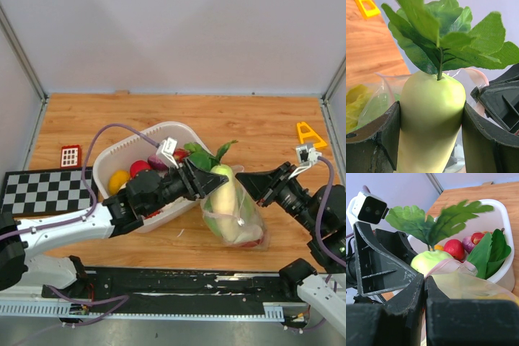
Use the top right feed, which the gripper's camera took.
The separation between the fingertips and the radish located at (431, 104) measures 0.033 m.
